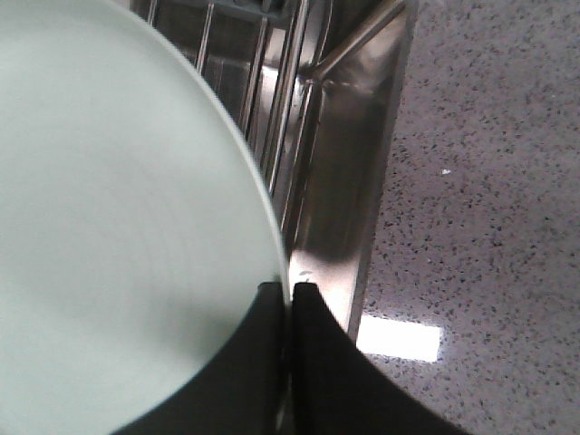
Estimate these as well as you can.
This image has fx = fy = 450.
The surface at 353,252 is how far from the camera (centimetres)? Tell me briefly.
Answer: The distance between the lens and the surface at 353,252 is 24.4 cm.
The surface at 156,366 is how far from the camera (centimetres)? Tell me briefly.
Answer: The distance between the lens and the surface at 156,366 is 14.6 cm.
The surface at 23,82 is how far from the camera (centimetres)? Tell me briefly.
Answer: The distance between the lens and the surface at 23,82 is 14.7 cm.
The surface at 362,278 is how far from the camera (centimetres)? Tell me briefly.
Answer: The distance between the lens and the surface at 362,278 is 23.7 cm.
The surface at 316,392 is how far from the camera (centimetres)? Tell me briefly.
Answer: The distance between the lens and the surface at 316,392 is 7.0 cm.
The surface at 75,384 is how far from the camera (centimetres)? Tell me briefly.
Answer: The distance between the lens and the surface at 75,384 is 15.5 cm.
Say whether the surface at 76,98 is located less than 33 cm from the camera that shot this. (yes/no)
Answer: Yes.
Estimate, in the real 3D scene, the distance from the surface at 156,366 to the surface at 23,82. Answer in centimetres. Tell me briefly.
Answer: The surface at 23,82 lies at a distance from the surface at 156,366 of about 10.0 cm.
